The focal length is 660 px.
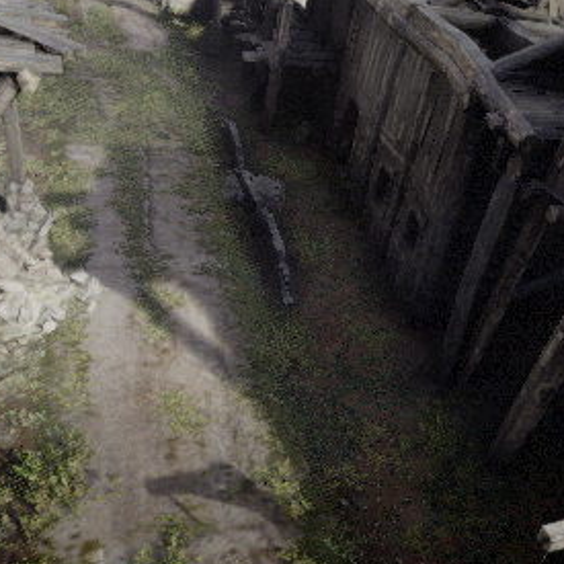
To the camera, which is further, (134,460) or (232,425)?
(232,425)

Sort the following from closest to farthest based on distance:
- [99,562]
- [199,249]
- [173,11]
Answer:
[99,562] < [199,249] < [173,11]

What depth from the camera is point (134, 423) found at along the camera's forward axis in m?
12.4

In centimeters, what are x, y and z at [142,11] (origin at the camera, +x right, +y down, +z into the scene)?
(-585, -1138, 3090)

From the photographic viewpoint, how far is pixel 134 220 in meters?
18.2

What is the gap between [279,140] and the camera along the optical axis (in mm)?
23568

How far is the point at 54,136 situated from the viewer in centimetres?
2127

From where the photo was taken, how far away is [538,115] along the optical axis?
1286cm

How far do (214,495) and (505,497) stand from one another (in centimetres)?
562

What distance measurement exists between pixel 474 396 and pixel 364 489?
13.0ft

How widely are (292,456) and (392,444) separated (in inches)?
85.2

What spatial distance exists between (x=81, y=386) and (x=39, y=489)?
271 cm

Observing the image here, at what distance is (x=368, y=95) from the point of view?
20088 millimetres

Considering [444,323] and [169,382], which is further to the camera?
[444,323]

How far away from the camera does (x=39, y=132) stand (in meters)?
21.5

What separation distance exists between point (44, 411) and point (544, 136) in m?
10.7

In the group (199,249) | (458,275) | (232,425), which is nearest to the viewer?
(232,425)

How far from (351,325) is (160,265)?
4.89 metres

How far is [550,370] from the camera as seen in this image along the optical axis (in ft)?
37.0

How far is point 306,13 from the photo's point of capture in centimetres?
2827

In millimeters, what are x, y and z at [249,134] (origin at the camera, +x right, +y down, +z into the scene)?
(-1003, -4801, 23259)

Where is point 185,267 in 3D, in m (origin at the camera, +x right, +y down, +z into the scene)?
(-2.32, -0.24, 16.70)

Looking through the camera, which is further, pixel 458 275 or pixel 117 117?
pixel 117 117
